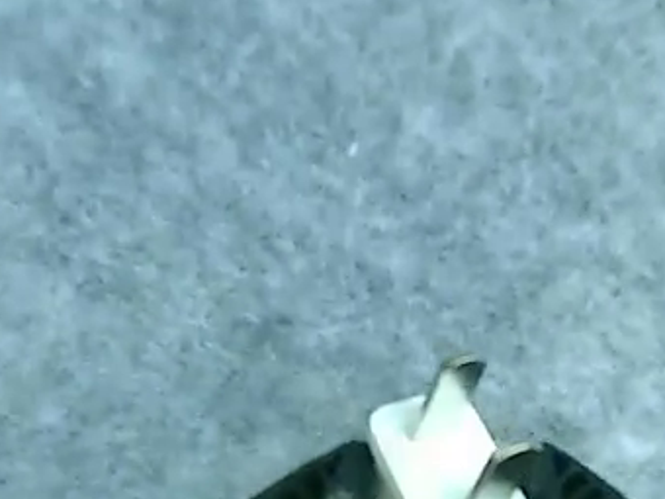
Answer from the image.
- depth of the white two-prong plug at column 443, row 494: 10.9 centimeters
- estimated 3D distance, pixel column 331, row 435 to the white two-prong plug at column 443, row 494: 3.1 centimeters
- depth at pixel column 259, row 10: 11.9 centimeters
- pixel column 331, row 435 depth: 13.7 centimeters
- depth reading for pixel column 284, row 253: 12.8 centimeters
- camera range to pixel column 507, row 298: 12.8 centimeters
